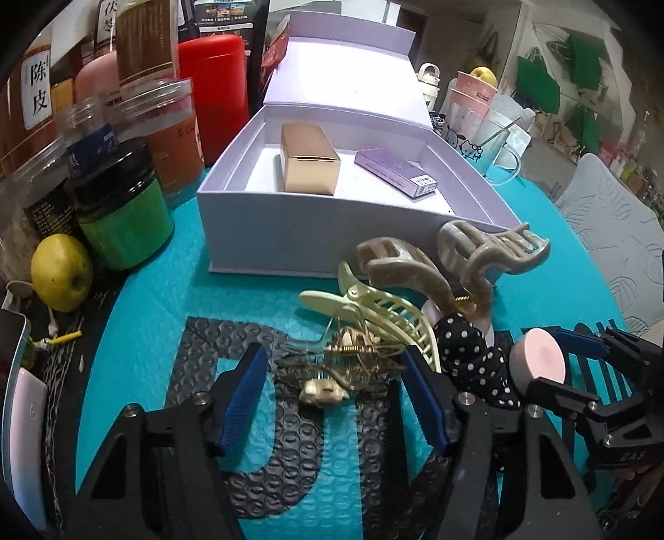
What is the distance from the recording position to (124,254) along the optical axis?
0.129 meters

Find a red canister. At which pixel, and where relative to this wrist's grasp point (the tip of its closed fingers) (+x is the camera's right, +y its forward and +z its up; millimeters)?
[216,92], offset (-115, 54, 225)

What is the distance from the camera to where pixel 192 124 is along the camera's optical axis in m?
0.164

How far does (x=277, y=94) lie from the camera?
9.86 inches

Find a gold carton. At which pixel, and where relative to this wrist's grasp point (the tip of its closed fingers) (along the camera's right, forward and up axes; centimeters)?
[309, 164], offset (-1.7, 6.0, 12.9)

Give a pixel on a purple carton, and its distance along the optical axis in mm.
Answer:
[394, 173], 243 mm

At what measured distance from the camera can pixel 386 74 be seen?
289 mm

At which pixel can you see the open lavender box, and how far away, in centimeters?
[291,233], 13.5 centimeters

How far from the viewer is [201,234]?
0.569 feet

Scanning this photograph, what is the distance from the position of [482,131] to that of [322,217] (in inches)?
10.20

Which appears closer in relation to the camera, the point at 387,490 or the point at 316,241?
the point at 387,490

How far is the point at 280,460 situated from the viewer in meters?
0.092

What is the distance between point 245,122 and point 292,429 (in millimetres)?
298

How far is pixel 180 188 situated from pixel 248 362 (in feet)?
0.574

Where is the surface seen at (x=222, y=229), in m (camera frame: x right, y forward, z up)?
(-0.059, 0.129, 0.028)

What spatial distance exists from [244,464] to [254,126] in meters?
0.269

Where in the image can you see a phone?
(10,353)

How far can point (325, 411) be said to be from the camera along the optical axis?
11.1 cm

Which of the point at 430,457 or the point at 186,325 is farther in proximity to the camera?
the point at 186,325

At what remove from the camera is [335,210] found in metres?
0.125

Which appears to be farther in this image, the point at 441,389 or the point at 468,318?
the point at 468,318

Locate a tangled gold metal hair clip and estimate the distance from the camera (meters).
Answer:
(336,370), 0.102 meters

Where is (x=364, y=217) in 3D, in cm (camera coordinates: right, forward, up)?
(1.8, 12.9, 3.3)
